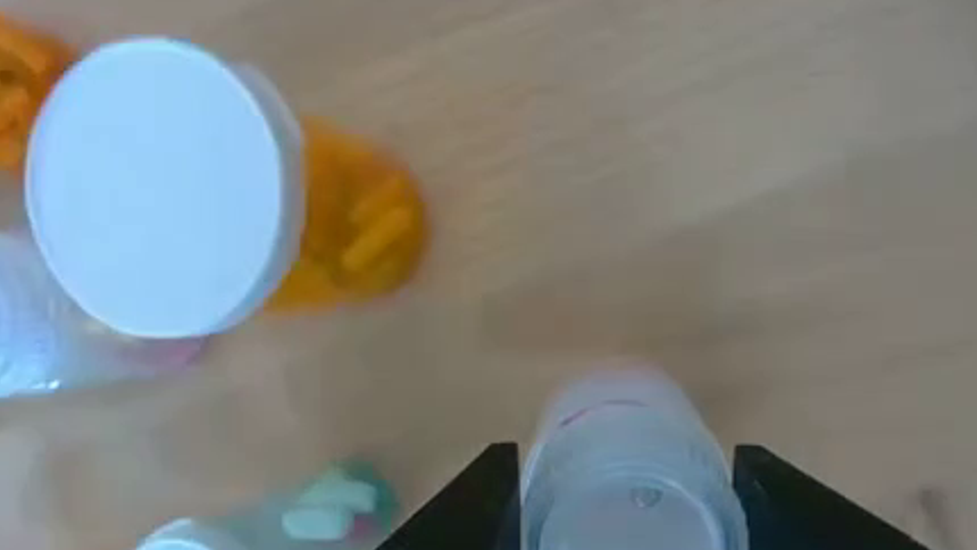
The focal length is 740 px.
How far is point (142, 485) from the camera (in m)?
0.189
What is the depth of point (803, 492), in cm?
8.7
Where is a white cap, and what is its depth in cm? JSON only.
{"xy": [162, 169], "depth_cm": 10.8}
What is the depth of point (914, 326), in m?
0.152
